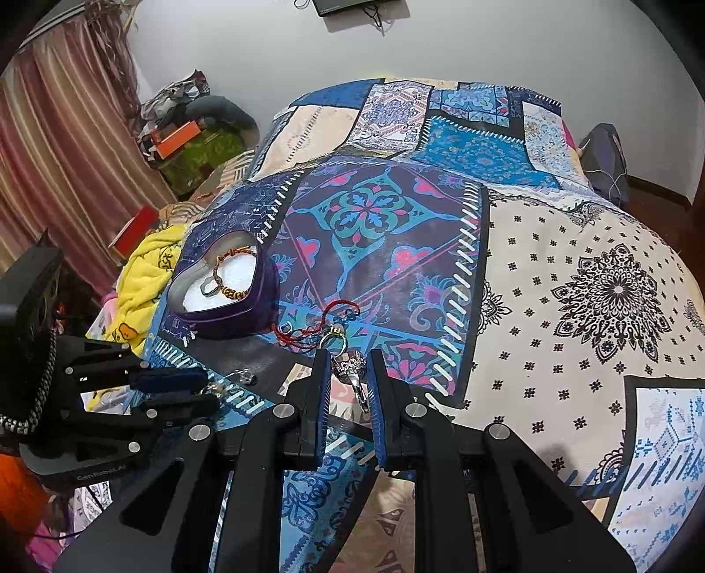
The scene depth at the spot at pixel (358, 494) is 12 centimetres.
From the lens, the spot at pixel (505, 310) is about 17 centimetres away.
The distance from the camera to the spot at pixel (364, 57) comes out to 98 centimetres.
